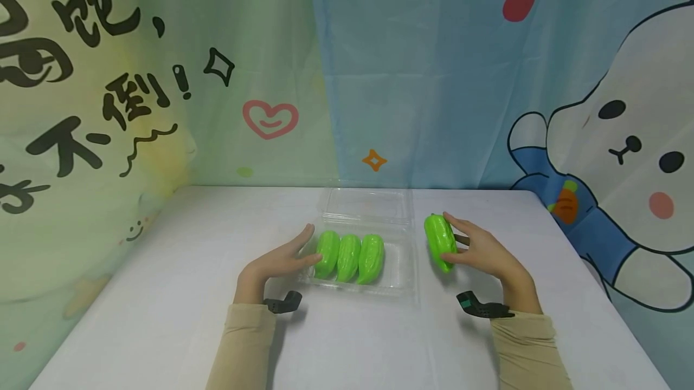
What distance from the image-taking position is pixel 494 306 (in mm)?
395

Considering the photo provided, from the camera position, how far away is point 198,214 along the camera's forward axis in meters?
0.69

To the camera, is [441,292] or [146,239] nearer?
[441,292]

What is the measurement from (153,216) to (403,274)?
2.055 ft

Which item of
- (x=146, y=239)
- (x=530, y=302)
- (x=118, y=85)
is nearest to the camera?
(x=530, y=302)

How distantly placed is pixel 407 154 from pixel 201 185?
0.58 m

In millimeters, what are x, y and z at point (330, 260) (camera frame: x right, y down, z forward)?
(-15, 146, 535)

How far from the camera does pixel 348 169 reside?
71.4 cm

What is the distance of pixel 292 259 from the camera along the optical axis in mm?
484

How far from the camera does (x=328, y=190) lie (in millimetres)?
735

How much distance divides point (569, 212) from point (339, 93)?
0.64m

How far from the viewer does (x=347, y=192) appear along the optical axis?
721 mm

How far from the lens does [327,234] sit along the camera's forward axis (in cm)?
57.8

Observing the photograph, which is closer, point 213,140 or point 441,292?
point 441,292

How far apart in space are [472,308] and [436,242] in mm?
134

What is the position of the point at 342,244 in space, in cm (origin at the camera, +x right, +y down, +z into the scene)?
(1.0, 11.6, 56.3)

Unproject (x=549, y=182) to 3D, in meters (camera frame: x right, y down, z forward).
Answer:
(0.487, -0.033, 0.617)

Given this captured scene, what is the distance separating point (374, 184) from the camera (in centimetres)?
75.0

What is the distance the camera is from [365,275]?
512 millimetres

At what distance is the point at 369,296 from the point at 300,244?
0.587ft

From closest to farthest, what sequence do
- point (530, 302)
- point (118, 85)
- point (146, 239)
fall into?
point (530, 302)
point (118, 85)
point (146, 239)

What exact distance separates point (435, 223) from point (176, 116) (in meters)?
0.60
